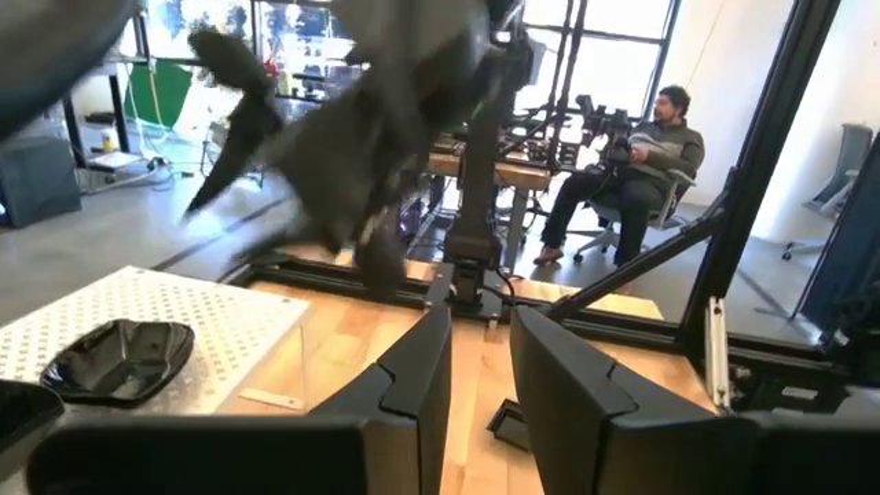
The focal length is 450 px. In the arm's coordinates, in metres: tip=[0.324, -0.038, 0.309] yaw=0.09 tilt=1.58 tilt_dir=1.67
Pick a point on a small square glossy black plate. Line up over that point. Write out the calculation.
Small square glossy black plate: pixel (114, 369)
Where the gripper would land: below the picture
Gap right in the picture ≈ -0.246 m
Gap up in the picture ≈ 0.183 m
Picture right, in the arm's axes = (cos(yaw), sin(yaw)) = (cos(0.09), sin(0.09)) = (0.996, 0.090)
Picture up, in the arm's axes = (-sin(yaw), cos(yaw)) = (-0.090, 0.996)
Move = gap right × picture right + gap up × picture up = -0.246 × (0.996, 0.090) + 0.183 × (-0.090, 0.996) = (-0.261, 0.160) m
Goal = tip + move = (0.324, -0.038) + (-0.261, 0.160) = (0.063, 0.122) m
Length of the move = √((-0.261)² + 0.160²) = 0.306 m
Lined up before the move (within 0.02 m)? 0.306 ≥ 0.02, so no
